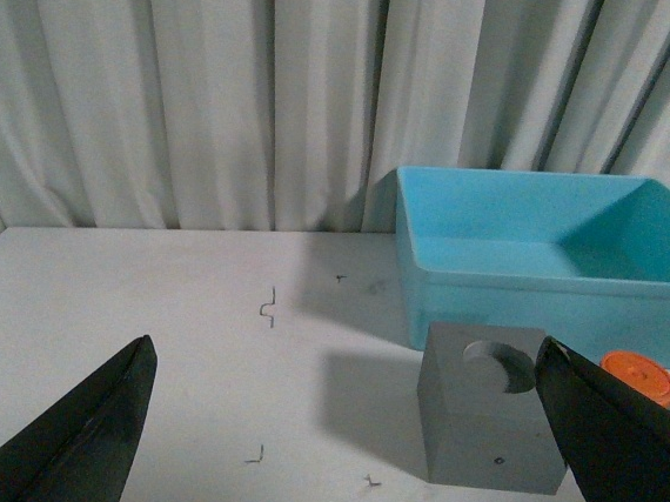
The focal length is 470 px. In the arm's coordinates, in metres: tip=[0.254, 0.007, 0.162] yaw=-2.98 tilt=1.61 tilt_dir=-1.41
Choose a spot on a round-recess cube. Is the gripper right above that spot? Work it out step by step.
Round-recess cube: pixel (490, 423)
Where the gripper would land: below the picture
Offset right in the picture ≈ 0.125 m
Offset up in the picture ≈ 0.134 m
Picture right, in the arm's axes = (cos(yaw), sin(yaw)) = (cos(-2.98), sin(-2.98)) = (-0.987, -0.161)
Picture up, in the arm's axes = (-sin(yaw), cos(yaw)) = (0.161, -0.987)
Move = offset right × picture right + offset up × picture up = 0.125 × (-0.987, -0.161) + 0.134 × (0.161, -0.987) = (-0.102, -0.152) m
Goal = tip + move = (0.254, 0.007) + (-0.102, -0.152) = (0.152, -0.145) m
Length of the move = √((-0.102)² + (-0.152)²) = 0.183 m
Lined up (within 0.02 m)? 0.183 ≥ 0.02, so no
